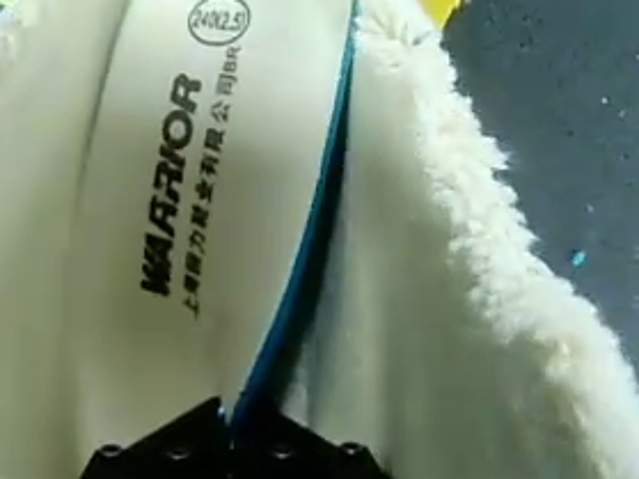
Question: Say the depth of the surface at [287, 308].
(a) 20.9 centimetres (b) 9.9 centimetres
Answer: b

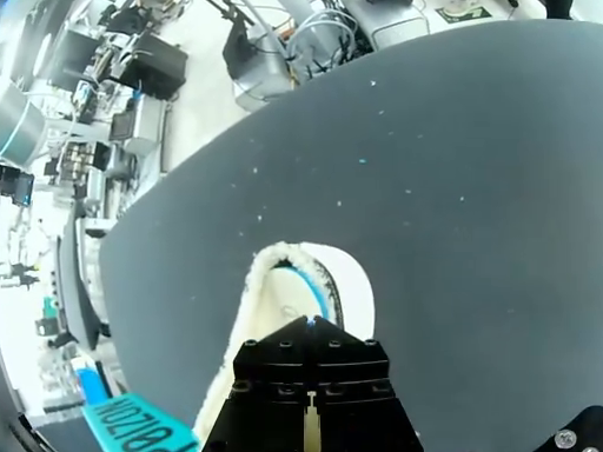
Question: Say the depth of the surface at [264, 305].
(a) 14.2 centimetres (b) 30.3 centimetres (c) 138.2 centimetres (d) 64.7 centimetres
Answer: a

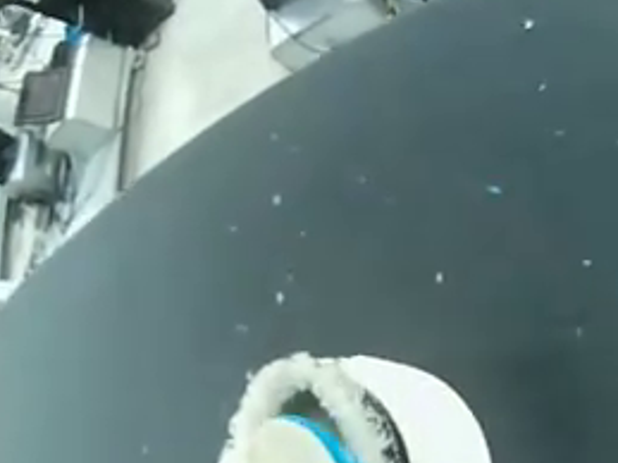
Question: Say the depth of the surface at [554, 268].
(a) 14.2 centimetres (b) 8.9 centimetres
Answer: a

